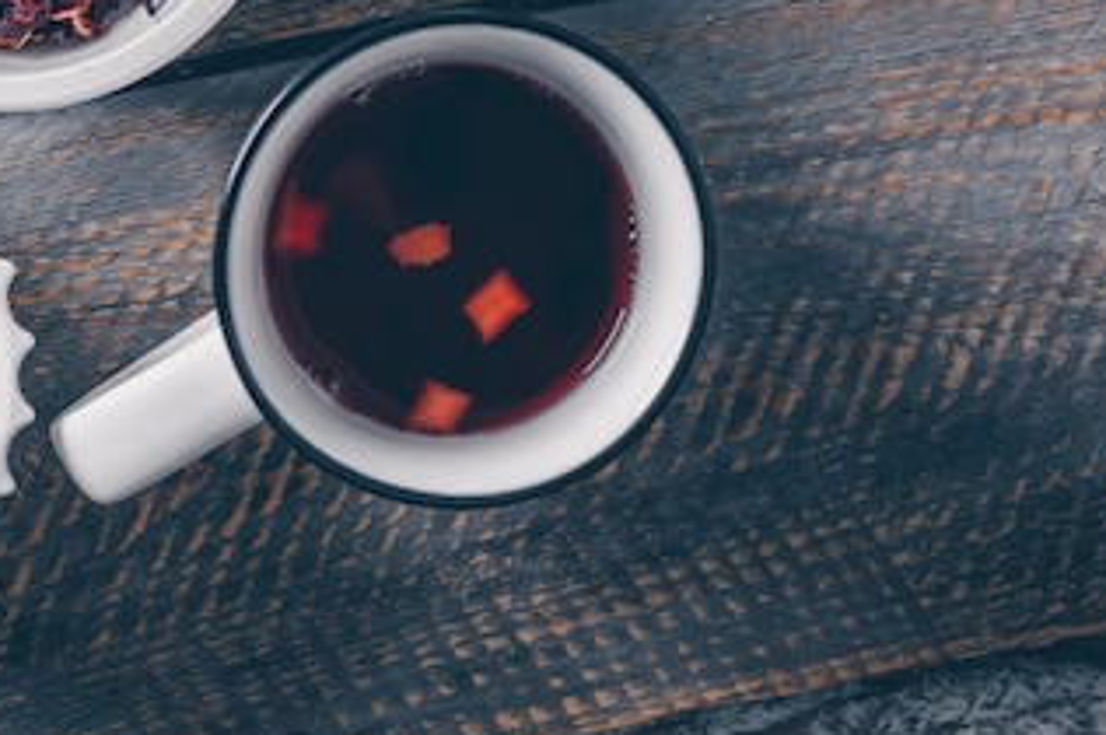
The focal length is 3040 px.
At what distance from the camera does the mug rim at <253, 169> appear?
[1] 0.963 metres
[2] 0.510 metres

[2]

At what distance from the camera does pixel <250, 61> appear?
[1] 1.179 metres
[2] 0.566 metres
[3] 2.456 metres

[2]

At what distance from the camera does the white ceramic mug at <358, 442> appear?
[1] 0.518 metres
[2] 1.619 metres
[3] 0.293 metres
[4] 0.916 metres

[1]

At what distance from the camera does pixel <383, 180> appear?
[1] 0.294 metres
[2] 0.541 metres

[2]

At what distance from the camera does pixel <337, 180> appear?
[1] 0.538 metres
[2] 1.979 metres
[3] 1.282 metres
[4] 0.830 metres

[1]

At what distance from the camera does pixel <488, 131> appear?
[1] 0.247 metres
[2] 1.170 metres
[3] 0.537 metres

[3]

